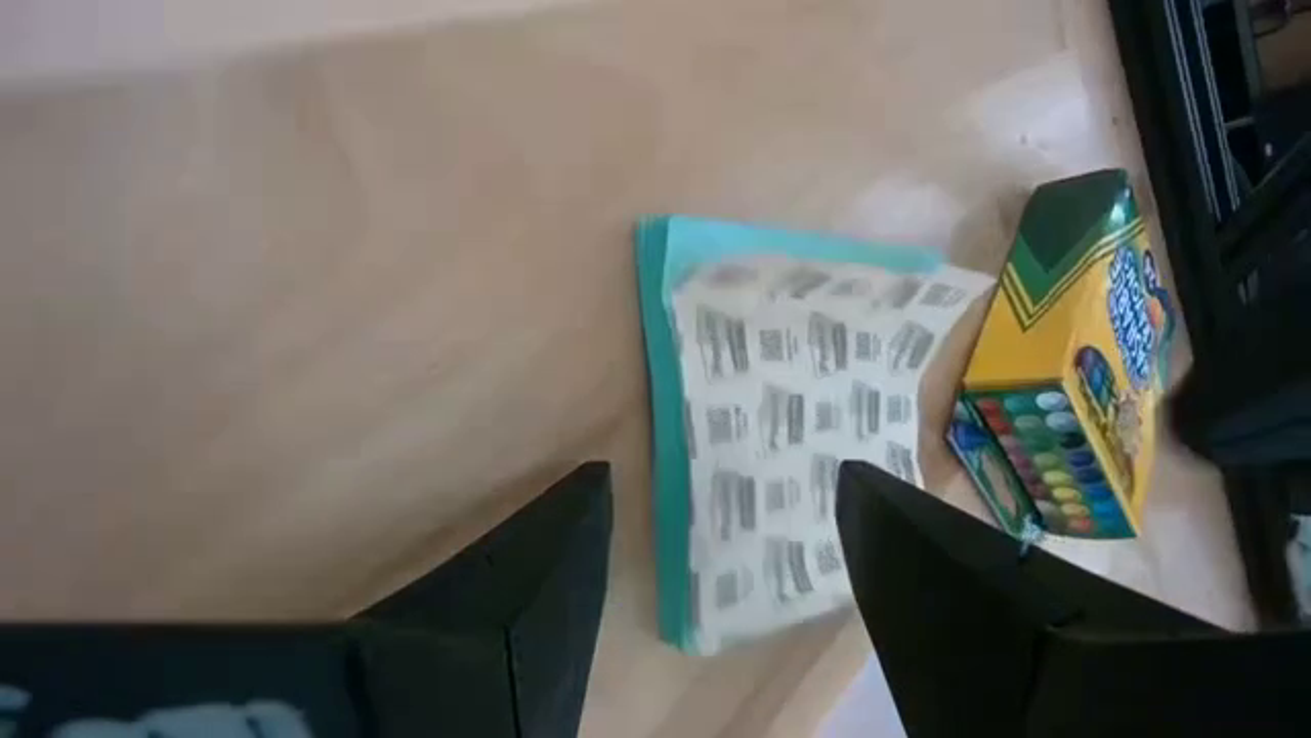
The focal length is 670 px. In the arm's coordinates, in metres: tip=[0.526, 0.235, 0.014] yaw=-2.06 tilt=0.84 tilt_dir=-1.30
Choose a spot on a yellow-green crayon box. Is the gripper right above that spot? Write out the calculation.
Yellow-green crayon box: pixel (1053, 421)
Spot straight below the gripper: (667, 486)
Error right in the picture ~ 0.124 m
Error up in the picture ~ 0.018 m
Picture right, in the arm's axes = (cos(yaw), sin(yaw)) = (cos(-2.06), sin(-2.06)) = (-0.470, -0.883)
Picture up, in the arm's axes = (-sin(yaw), cos(yaw)) = (0.883, -0.470)
Move = error right * picture right + error up * picture up = 0.124 * (-0.470, -0.883) + 0.018 * (0.883, -0.470) = (-0.042, -0.118) m
New position = tip + move = (0.526, 0.235) + (-0.042, -0.118) = (0.484, 0.117) m
Distance to move = sqrt((-0.042)**2 + (-0.118)**2) = 0.125 m
Lined up (within 0.02 m)? 0.125 >= 0.02, so no
